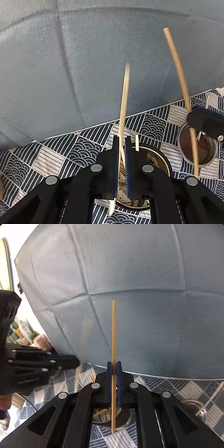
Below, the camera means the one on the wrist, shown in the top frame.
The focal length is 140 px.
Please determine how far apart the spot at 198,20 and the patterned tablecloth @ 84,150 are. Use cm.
It comes to 39.8 centimetres.
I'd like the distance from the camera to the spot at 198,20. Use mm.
I'd estimate 186 millimetres.
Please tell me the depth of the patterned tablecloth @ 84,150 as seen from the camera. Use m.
That's 0.366 metres.
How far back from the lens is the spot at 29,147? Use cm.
The depth is 35.1 centimetres.
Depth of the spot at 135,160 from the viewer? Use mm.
I'd say 90 millimetres.
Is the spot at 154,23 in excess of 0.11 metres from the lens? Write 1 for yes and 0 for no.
1
